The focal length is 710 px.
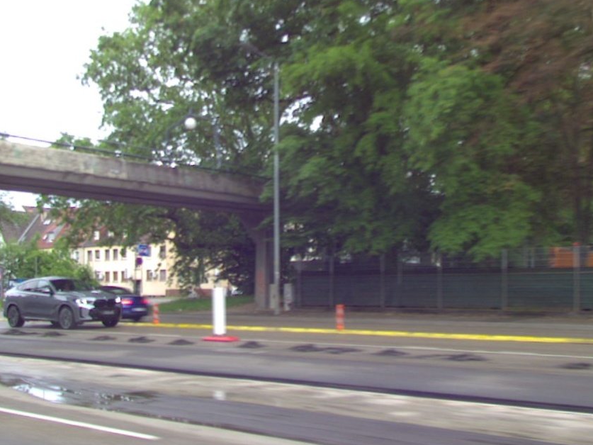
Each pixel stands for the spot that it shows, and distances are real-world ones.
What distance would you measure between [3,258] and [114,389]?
67922 millimetres

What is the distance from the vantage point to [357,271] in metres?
30.7

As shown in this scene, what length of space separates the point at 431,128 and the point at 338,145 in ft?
14.6

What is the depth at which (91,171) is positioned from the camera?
23.6 meters

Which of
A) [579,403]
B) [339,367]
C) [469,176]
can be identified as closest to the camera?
[579,403]

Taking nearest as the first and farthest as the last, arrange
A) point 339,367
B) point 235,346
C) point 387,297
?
point 339,367 → point 235,346 → point 387,297

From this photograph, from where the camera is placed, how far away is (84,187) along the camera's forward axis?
78.9 ft

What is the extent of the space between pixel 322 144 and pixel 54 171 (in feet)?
36.5

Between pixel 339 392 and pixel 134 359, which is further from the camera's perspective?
pixel 134 359

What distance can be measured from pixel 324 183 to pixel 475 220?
18.0ft

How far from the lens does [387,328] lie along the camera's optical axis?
2142 cm

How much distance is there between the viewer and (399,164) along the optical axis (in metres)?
25.8

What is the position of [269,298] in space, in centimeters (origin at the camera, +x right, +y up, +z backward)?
(-133, -360, -3415)

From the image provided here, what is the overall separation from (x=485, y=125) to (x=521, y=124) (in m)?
1.32

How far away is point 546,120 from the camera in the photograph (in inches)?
1195

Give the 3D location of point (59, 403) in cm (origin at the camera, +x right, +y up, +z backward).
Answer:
(-1433, -1064, -4106)

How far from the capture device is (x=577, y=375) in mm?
9876

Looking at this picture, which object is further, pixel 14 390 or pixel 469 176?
pixel 469 176

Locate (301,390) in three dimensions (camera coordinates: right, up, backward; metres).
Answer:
(0.07, -2.23, -9.52)

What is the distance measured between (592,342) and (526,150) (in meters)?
16.9

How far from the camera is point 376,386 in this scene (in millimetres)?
9582

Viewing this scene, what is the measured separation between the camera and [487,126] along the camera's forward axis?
23.0 metres

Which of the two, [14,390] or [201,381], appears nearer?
[14,390]
